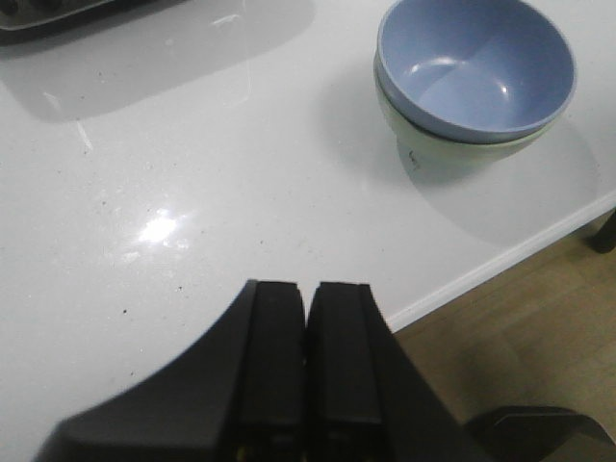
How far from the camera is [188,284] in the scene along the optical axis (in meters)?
0.320

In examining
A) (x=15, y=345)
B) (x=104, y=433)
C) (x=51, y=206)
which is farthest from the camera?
(x=51, y=206)

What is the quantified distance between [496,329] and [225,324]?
1.092 m

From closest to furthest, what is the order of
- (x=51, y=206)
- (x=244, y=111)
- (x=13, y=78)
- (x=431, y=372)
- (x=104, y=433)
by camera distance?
(x=104, y=433) → (x=51, y=206) → (x=244, y=111) → (x=13, y=78) → (x=431, y=372)

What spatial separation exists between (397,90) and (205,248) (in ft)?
0.549

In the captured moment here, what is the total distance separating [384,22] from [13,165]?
11.84 inches

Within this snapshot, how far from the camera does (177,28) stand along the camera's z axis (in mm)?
442

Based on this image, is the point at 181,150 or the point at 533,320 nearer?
the point at 181,150

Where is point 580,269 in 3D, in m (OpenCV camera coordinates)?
(0.642, 0.141, 1.124)

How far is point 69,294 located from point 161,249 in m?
0.065

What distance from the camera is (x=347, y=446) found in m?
0.071

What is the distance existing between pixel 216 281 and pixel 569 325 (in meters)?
1.005

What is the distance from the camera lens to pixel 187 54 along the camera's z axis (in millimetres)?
426

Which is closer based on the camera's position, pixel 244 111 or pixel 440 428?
pixel 440 428

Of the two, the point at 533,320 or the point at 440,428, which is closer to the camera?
the point at 440,428

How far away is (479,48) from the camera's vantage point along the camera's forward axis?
371 mm

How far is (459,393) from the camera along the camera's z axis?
100.1 centimetres

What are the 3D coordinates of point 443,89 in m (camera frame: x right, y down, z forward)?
(0.105, -0.093, 0.369)

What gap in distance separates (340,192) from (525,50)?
0.171 metres

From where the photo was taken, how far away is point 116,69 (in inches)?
16.51

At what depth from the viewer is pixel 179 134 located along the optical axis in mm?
381

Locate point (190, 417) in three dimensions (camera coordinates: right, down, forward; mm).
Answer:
(-16, 29, 65)

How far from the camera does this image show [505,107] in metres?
0.356
